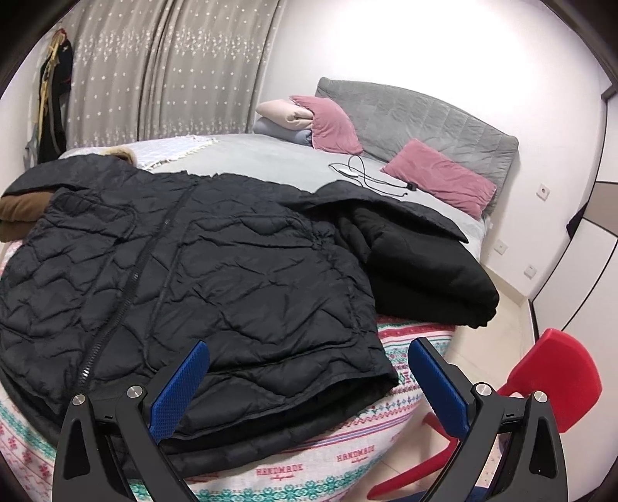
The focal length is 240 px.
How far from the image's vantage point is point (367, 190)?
19.35 inches

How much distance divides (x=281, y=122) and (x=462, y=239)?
1658 millimetres

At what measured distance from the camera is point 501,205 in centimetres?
130.4

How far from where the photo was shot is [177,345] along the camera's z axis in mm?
195

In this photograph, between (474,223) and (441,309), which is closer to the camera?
(441,309)

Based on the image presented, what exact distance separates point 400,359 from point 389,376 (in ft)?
0.246

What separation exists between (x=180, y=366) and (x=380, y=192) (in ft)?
3.422

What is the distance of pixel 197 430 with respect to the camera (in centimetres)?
13.3

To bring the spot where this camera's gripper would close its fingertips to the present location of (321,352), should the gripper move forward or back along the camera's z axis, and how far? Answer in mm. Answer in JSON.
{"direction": "forward", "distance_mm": 74}

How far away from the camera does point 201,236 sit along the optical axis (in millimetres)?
353

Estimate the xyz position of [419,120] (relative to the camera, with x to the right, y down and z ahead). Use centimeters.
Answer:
(88.8, -122.5, 149.0)

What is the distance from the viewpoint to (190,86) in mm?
1702

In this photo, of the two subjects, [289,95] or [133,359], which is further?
[289,95]

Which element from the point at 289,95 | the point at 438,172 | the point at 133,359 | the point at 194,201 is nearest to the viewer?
the point at 133,359

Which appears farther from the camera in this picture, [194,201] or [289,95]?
[289,95]

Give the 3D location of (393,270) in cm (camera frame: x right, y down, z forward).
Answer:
(11.8, -0.3, 32.2)

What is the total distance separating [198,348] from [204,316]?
5.79 inches

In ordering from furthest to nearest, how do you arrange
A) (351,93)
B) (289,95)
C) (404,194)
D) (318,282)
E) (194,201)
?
(289,95) > (351,93) > (404,194) > (194,201) > (318,282)

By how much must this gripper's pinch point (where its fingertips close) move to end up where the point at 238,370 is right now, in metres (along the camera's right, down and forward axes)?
(-0.061, 0.046, 0.056)

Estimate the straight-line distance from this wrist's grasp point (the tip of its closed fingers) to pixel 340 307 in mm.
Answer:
130

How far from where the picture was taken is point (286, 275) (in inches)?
11.99

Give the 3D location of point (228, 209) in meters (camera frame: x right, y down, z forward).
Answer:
(-0.166, -0.129, 0.459)

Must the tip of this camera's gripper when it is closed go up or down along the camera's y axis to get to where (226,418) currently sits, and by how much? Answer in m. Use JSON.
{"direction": "down", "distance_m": 0.071}

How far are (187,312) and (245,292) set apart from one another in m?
0.070

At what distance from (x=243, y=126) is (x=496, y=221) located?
2.971 metres

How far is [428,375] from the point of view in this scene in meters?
0.086

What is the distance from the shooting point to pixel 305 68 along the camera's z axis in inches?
77.58
